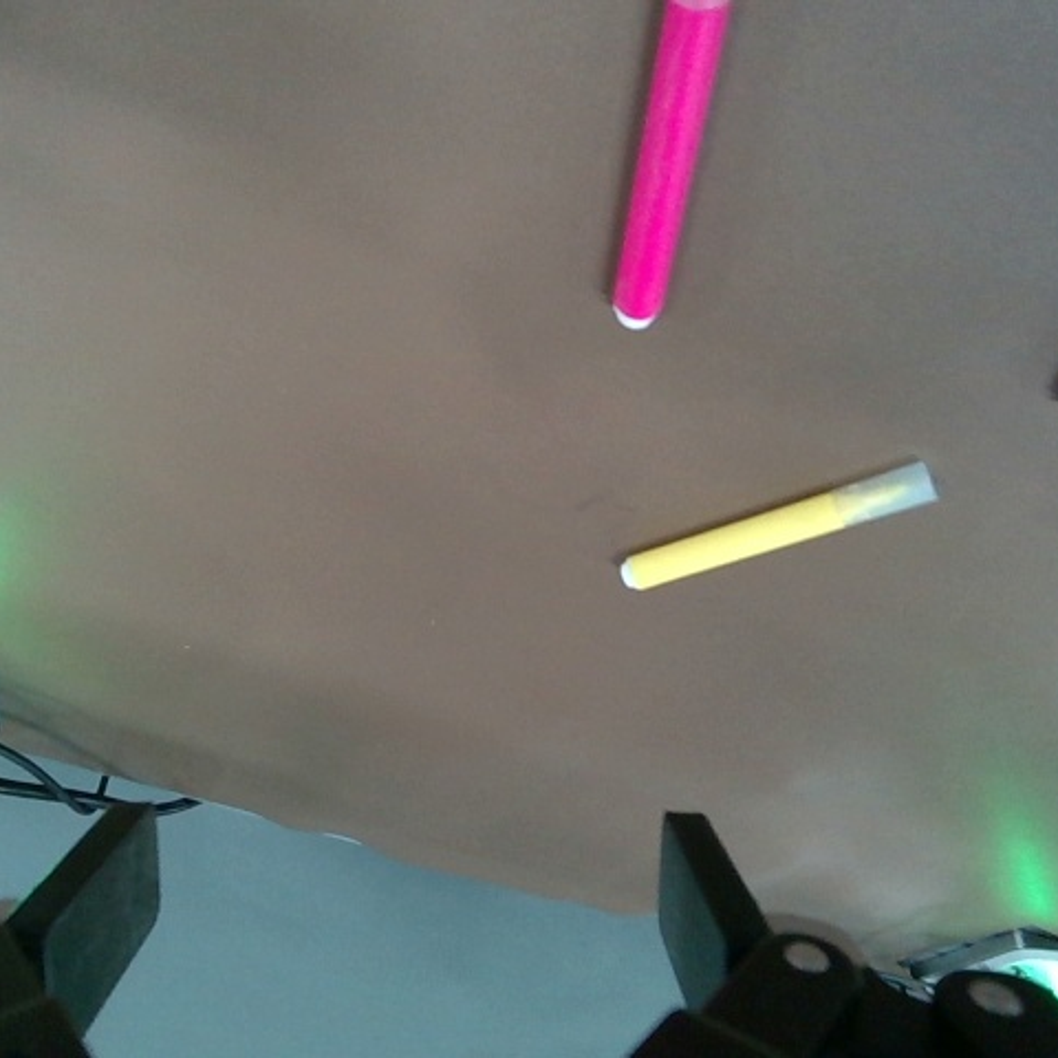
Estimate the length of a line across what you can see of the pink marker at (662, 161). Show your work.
Physical size ≈ 1.5 cm
Edges: (641, 157), (693, 167)
Size in the image = √((693 - 641)² + (167 - 157)²) = 53 px
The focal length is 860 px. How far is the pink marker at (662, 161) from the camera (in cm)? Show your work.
Distance from the camera = focal length × physical size / size in the image = 860 × 1.5 / 53 = 24.3 cm
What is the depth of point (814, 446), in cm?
32.3
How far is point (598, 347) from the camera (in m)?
0.30
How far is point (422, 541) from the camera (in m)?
0.40
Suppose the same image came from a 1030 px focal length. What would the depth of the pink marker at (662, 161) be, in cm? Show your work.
Distance from the camera = focal length × physical size / size in the image = 1030 × 1.5 / 53 = 29.2 cm
